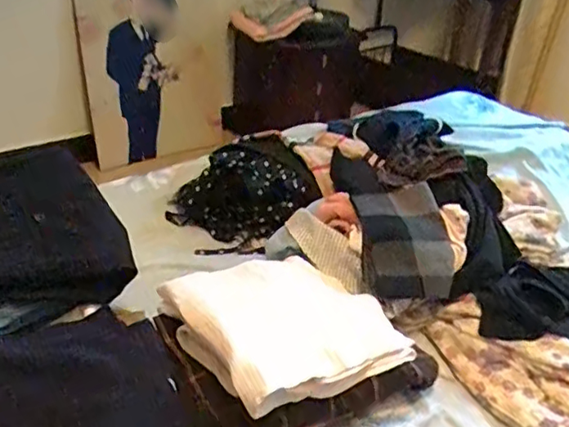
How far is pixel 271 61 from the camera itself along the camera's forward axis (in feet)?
7.706

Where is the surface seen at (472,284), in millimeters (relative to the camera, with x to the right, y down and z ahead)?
(312, 118, 959)

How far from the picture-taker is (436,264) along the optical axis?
959 millimetres

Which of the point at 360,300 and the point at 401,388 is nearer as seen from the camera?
the point at 401,388

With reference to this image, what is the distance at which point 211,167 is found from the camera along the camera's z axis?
1195 millimetres

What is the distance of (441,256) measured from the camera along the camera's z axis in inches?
38.16

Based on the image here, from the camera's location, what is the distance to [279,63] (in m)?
2.365

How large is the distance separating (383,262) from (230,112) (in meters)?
1.794

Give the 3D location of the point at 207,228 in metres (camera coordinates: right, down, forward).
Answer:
(-0.156, 0.030, 1.162)

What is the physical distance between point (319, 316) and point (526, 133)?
107.3 centimetres

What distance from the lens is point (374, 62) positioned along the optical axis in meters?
2.693

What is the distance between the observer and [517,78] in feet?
8.133

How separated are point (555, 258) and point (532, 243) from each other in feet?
0.192

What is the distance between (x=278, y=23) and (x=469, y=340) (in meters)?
1.615

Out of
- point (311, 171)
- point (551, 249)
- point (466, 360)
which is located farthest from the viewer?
point (311, 171)

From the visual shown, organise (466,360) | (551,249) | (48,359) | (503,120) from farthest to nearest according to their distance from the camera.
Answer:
(503,120)
(551,249)
(466,360)
(48,359)

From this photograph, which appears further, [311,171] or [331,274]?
[311,171]

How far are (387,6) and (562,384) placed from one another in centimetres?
213.6

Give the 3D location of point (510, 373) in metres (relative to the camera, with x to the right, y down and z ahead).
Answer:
(0.343, 0.242, 0.875)

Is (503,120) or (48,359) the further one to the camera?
(503,120)

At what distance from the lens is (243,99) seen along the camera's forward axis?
253.8 centimetres

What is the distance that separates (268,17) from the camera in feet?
7.045

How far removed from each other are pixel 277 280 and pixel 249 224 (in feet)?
0.760
